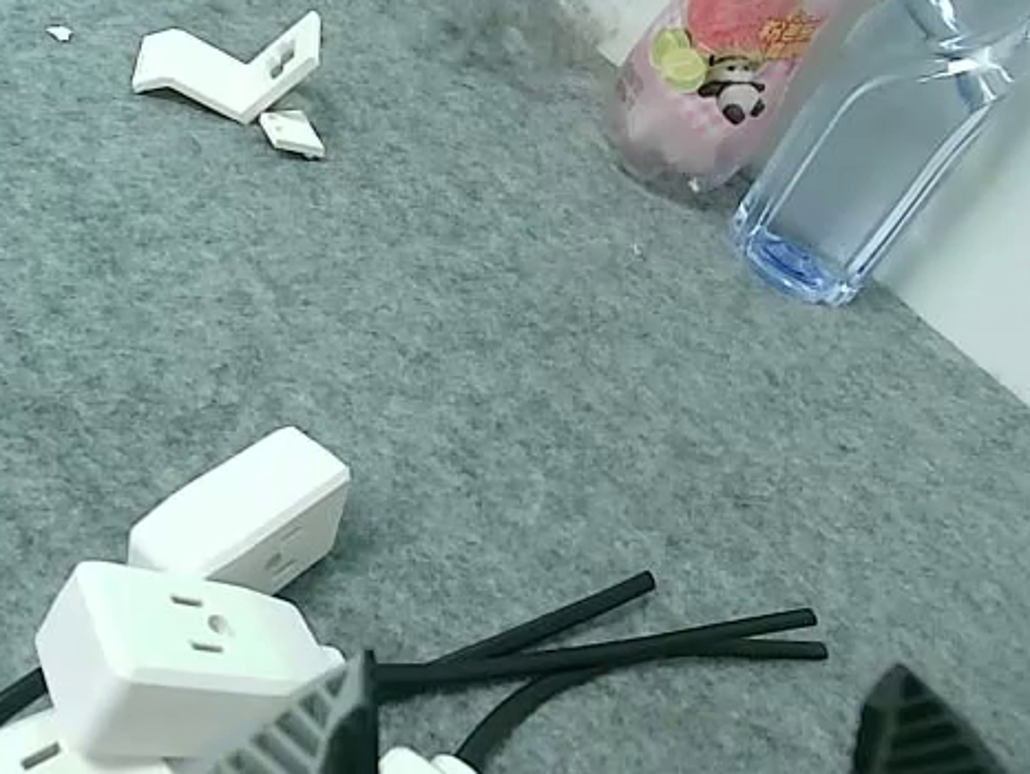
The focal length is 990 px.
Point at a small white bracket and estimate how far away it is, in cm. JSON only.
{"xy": [177, 60], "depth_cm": 27.7}
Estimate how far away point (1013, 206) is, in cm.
32.9
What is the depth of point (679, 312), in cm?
30.5
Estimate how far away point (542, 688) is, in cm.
20.3
